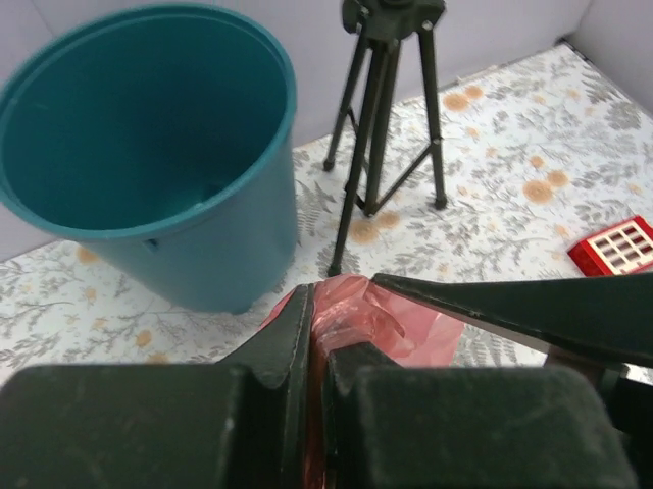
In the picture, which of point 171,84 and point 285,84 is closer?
point 285,84

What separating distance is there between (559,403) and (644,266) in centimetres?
59.1

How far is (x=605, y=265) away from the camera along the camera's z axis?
48.7cm

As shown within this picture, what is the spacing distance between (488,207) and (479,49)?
0.929 ft

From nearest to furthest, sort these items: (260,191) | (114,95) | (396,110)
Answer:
1. (260,191)
2. (114,95)
3. (396,110)

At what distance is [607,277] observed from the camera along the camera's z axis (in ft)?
0.327

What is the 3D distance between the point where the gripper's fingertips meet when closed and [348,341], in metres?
0.058

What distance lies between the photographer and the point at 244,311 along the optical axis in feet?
1.687

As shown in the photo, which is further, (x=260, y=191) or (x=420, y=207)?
(x=420, y=207)

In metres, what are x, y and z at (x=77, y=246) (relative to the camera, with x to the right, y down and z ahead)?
(-0.349, -0.003, 0.573)

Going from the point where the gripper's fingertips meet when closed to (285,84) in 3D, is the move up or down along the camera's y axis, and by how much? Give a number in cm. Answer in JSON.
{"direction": "up", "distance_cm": 15.0}

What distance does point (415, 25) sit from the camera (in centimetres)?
29.4

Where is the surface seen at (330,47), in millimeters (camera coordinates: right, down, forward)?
(15, -263, 520)

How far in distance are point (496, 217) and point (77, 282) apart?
0.591 meters

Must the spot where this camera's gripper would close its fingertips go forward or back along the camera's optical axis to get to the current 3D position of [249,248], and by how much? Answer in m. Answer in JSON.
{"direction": "forward", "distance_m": 0.221}

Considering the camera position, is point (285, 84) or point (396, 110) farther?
point (396, 110)

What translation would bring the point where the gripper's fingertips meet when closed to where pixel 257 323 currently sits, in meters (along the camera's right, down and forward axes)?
(-0.076, 0.078, 0.361)

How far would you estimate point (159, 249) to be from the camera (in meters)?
0.292

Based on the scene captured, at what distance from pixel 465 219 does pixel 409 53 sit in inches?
10.41

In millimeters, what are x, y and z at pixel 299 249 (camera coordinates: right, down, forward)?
(-26, 1, 554)

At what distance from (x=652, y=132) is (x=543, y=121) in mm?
162

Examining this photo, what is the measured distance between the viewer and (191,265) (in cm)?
33.7

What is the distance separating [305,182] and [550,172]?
1.197ft

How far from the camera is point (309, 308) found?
4.59 inches

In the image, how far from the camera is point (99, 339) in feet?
1.672

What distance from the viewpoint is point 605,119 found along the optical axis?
62.9cm

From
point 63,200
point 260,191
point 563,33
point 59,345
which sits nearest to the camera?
point 260,191
